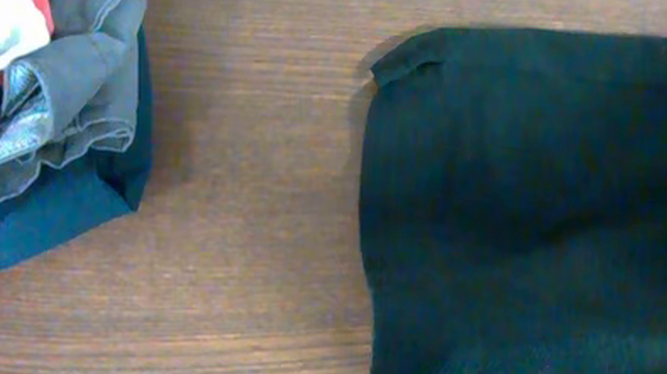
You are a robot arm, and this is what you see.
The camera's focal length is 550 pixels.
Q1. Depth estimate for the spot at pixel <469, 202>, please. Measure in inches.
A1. 12.7

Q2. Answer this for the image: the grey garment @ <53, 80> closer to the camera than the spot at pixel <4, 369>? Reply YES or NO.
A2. YES

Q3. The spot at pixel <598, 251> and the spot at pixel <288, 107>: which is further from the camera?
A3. spot at pixel <288, 107>

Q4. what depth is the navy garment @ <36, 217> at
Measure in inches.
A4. 11.6

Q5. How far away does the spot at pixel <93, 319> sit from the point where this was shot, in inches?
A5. 12.6

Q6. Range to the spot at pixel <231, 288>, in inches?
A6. 12.7

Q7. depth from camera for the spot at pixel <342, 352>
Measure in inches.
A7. 12.2

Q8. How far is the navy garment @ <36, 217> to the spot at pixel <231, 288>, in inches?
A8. 4.0

